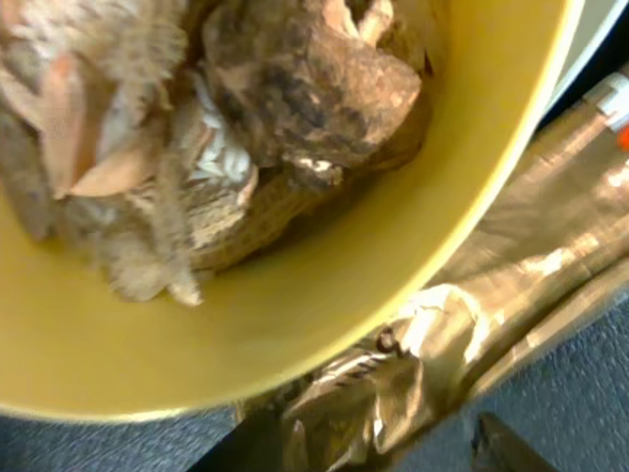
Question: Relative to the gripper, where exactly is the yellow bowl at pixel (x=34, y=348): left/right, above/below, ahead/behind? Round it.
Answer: 5 centimeters to the left / 3 centimeters up / 1 centimeter back.

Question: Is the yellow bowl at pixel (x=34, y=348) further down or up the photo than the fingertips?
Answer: The yellow bowl at pixel (x=34, y=348) is further up in the photo.

